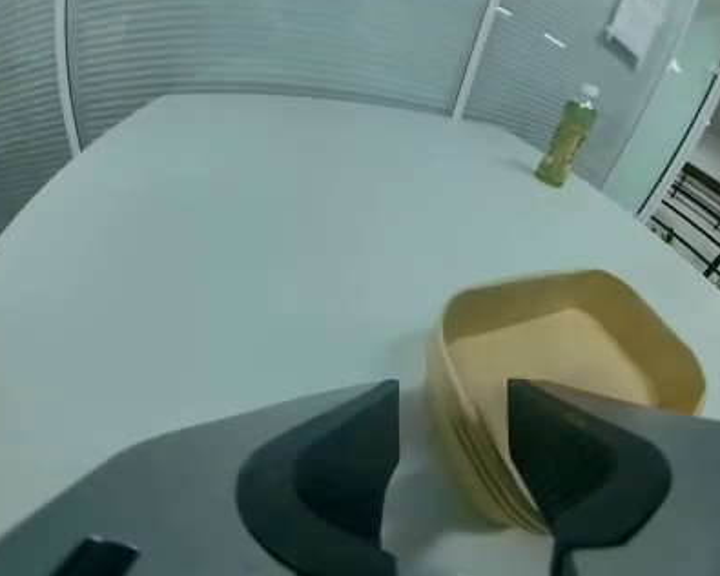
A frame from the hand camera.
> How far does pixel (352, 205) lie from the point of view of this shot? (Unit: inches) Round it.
12 in, roughly.
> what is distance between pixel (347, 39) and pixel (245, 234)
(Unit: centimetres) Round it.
I'd say 62 cm.
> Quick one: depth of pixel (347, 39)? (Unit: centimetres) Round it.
That's 54 cm.
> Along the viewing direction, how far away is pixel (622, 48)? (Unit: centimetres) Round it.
About 49 cm.
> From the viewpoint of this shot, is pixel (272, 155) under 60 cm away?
yep
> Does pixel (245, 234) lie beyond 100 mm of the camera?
yep
